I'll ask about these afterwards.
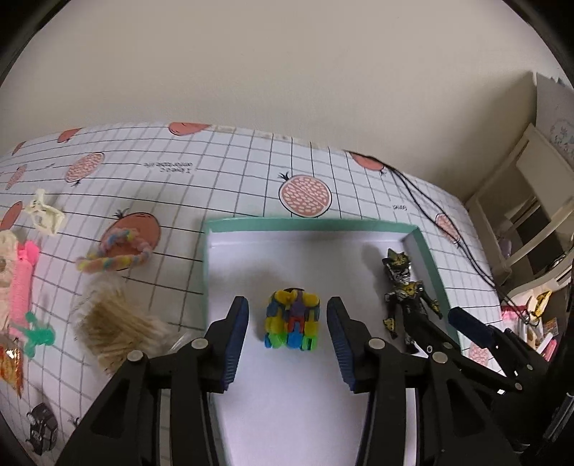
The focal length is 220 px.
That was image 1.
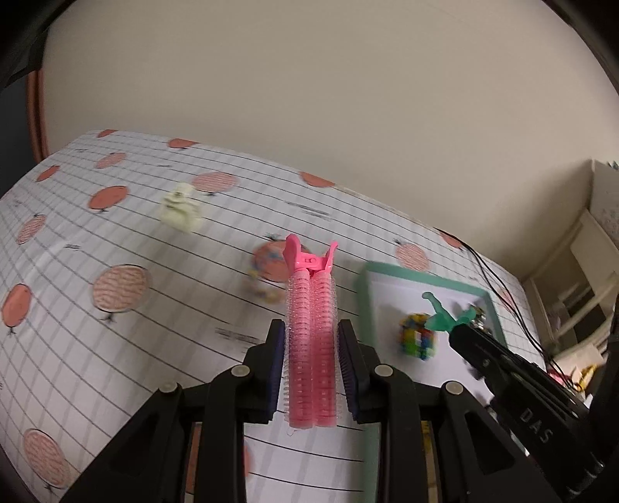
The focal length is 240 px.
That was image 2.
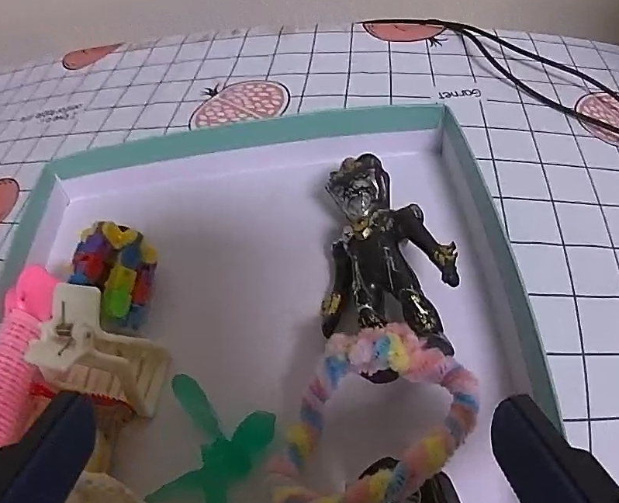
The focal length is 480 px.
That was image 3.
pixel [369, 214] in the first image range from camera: 262 mm.
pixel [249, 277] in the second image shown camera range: 241 mm.
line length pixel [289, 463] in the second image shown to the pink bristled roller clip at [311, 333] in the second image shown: 123 mm.
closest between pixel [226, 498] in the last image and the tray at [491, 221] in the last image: Pixel [226, 498] in the last image.
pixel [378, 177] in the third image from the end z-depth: 314 mm.
